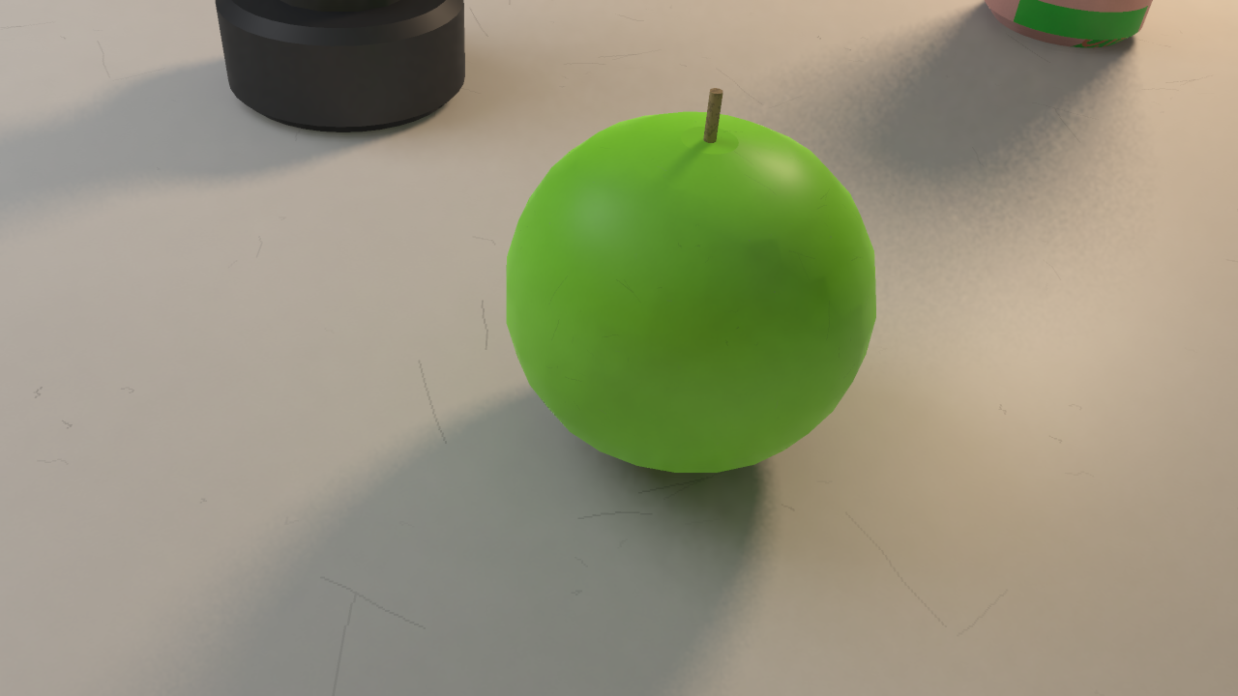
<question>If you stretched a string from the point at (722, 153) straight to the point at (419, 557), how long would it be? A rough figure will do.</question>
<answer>99 millimetres.</answer>
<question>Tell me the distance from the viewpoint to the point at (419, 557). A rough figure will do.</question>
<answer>214 millimetres.</answer>
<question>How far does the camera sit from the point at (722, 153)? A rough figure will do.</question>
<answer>203 millimetres.</answer>
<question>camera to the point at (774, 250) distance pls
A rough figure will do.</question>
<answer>194 millimetres.</answer>
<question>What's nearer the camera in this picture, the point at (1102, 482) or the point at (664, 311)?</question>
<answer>The point at (664, 311).</answer>
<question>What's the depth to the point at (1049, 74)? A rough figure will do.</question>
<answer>425 millimetres.</answer>
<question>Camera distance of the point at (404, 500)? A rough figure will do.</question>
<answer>226 millimetres.</answer>
